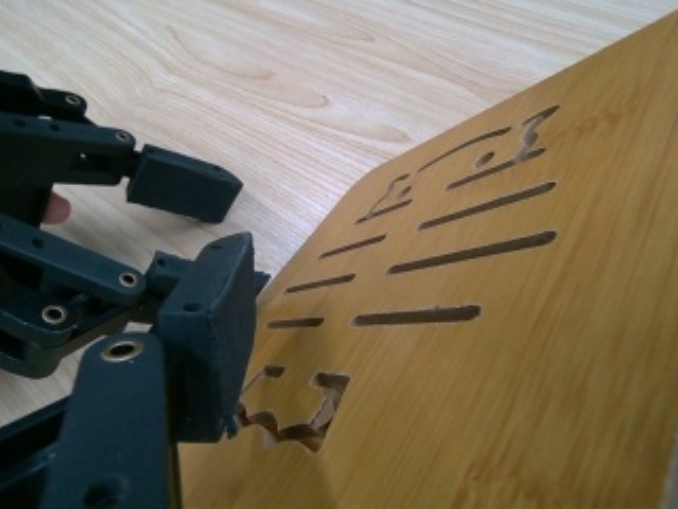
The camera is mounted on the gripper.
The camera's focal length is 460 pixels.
### Which one is farther, camera-wise: point (155, 187) or point (346, 437)? Return JSON.
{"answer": "point (155, 187)"}

### How far off is point (126, 155) from whoever took this picture? (in millimetres) Return JSON.
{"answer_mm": 163}

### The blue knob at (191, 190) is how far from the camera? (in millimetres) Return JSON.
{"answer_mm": null}

